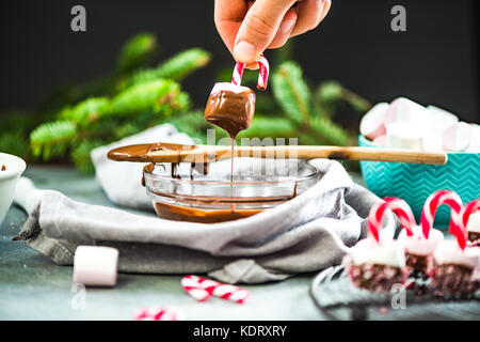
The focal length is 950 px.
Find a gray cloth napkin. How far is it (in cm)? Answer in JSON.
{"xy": [216, 243], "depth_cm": 56.8}
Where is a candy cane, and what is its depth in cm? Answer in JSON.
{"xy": [221, 290], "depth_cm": 55.4}
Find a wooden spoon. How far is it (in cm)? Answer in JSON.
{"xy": [271, 153], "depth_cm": 67.3}
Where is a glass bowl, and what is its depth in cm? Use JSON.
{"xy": [221, 192], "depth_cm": 64.4}
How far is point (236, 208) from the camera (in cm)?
61.2
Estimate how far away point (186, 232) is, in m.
0.57
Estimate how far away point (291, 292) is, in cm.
56.2
